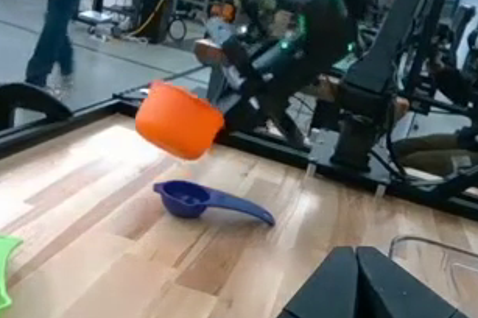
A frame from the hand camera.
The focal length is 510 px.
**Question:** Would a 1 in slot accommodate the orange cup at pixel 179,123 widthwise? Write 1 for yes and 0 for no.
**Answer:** 0

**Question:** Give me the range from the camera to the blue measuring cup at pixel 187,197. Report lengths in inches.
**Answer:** It's about 21.2 in away.

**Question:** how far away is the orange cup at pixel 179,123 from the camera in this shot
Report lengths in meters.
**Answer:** It's 0.501 m away.

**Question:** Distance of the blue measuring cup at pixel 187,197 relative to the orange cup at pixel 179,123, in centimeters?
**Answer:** approx 8.3 cm

